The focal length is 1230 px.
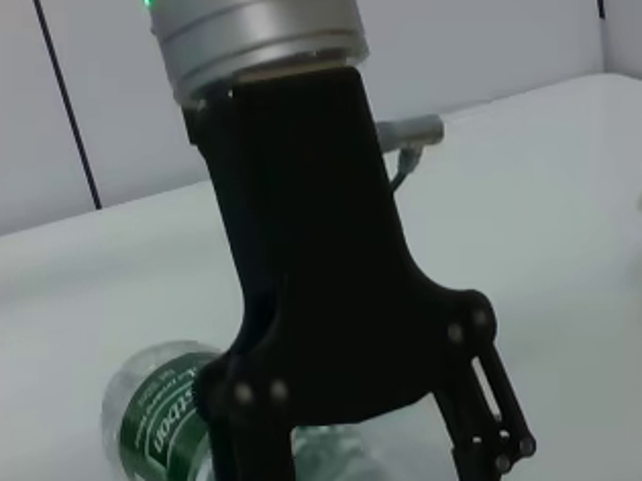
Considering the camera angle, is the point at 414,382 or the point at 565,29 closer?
the point at 414,382

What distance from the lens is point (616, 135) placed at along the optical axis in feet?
2.658

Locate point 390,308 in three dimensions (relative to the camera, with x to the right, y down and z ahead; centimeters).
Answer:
(1.8, 1.8, 31.9)

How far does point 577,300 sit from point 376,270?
0.280 meters

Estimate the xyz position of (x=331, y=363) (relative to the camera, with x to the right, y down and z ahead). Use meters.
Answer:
(0.003, 0.031, 0.313)

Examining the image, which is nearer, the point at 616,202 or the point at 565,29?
the point at 616,202

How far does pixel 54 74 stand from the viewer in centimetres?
86.6

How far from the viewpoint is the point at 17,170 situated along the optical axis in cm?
87.3

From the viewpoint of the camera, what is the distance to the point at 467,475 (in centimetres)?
36.3

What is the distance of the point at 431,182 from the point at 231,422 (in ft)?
1.643

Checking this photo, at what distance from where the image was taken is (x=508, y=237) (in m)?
0.674

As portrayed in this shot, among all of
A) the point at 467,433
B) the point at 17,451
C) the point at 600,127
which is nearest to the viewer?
the point at 467,433

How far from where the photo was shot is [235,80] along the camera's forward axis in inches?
12.45

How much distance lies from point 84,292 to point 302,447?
0.367 metres

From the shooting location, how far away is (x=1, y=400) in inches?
23.53

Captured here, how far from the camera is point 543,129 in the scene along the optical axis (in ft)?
2.804

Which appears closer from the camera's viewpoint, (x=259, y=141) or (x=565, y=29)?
(x=259, y=141)

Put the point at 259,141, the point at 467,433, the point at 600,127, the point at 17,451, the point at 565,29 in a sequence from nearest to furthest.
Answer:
1. the point at 259,141
2. the point at 467,433
3. the point at 17,451
4. the point at 600,127
5. the point at 565,29

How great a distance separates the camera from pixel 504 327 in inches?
22.18

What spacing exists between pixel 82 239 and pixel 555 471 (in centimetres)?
46.2

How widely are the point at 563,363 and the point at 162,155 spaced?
456 millimetres

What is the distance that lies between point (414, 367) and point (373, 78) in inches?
24.64

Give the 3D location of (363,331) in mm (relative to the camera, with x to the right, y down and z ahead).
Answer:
(11, 23, 316)
